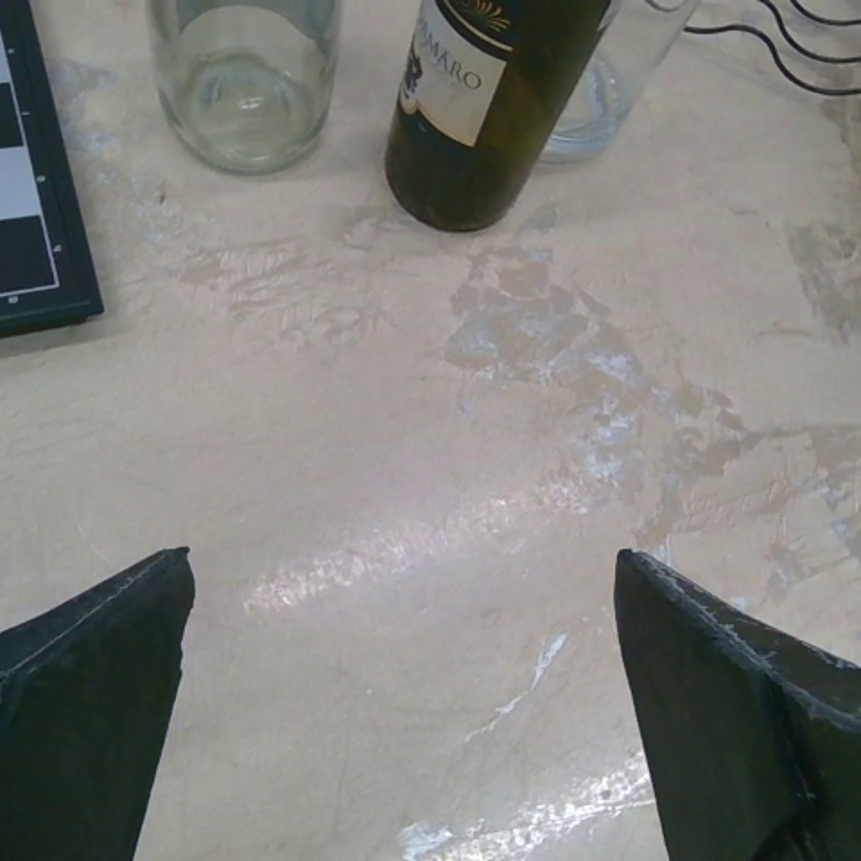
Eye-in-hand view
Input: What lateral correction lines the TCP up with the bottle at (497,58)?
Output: 2.9 centimetres right
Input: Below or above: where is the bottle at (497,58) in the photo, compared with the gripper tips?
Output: above
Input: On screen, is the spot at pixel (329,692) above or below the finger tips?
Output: below
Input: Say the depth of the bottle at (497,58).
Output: 29.2 centimetres
